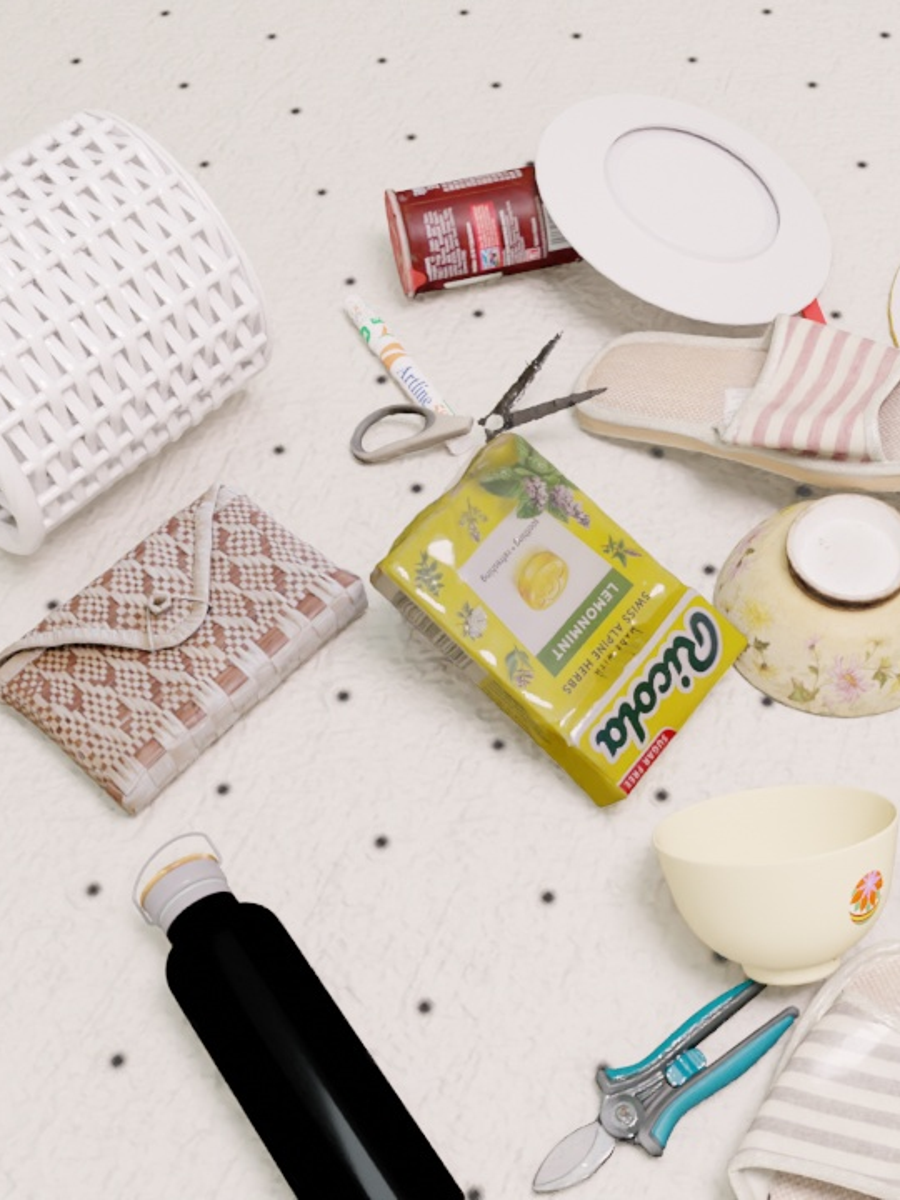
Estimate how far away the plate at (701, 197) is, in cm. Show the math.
Edges: (540, 139), (825, 282)
Actual size parallel to the image plane ≈ 20.8 cm
Size in pixels = sqrt((825 - 540)^2 + (282 - 139)^2) = 319 px
Focal length ≈ 1530 px
Distance from the camera = focal length * actual size / size in pixels = 1530 * 20.8 / 319 = 99.8 cm
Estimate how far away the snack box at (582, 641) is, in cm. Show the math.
Edges: (437, 498), (680, 730)
Actual size parallel to the image plane ≈ 17.9 cm
Size in pixels = sqrt((680 - 437)^2 + (730 - 498)^2) = 336 px
Distance from the camera = focal length * actual size / size in pixels = 1530 * 17.9 / 336 = 81.5 cm
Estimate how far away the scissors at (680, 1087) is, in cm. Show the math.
Edges: (543, 1194), (761, 984)
Actual size parallel to the image plane ≈ 14.3 cm
Size in pixels = sqrt((761 - 543)^2 + (1194 - 984)^2) = 303 px
Distance from the camera = focal length * actual size / size in pixels = 1530 * 14.3 / 303 = 72.2 cm
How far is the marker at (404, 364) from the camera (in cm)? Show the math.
Edges: (347, 297), (439, 418)
Actual size parallel to the image plane ≈ 9.7 cm
Size in pixels = sqrt((439 - 347)^2 + (418 - 297)^2) = 152 px
Distance from the camera = focal length * actual size / size in pixels = 1530 * 9.7 / 152 = 97.6 cm
